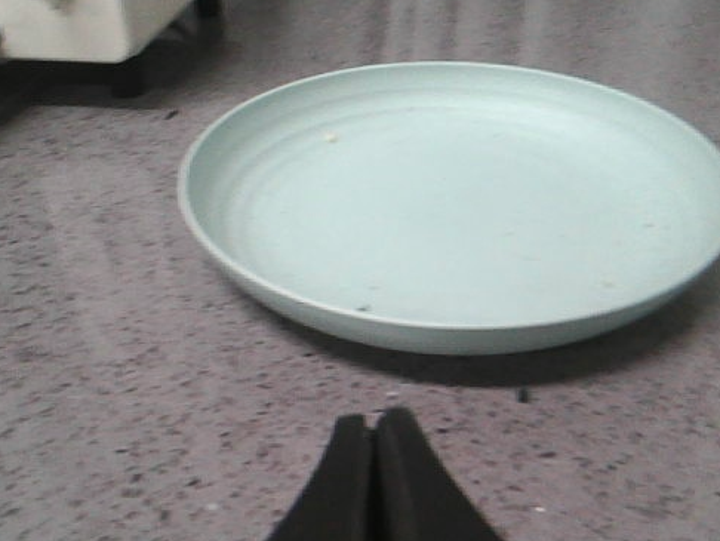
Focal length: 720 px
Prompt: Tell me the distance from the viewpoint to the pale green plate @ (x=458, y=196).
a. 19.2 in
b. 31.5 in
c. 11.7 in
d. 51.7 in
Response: c. 11.7 in

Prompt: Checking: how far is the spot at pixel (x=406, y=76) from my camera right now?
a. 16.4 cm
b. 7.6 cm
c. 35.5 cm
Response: c. 35.5 cm

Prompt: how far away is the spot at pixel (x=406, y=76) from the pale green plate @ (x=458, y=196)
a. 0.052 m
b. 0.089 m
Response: b. 0.089 m

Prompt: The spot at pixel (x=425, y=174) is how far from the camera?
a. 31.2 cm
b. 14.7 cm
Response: a. 31.2 cm

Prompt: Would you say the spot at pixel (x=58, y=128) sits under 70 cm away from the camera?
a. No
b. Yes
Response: b. Yes

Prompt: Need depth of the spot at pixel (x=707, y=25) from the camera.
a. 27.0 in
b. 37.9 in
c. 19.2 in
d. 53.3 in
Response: c. 19.2 in

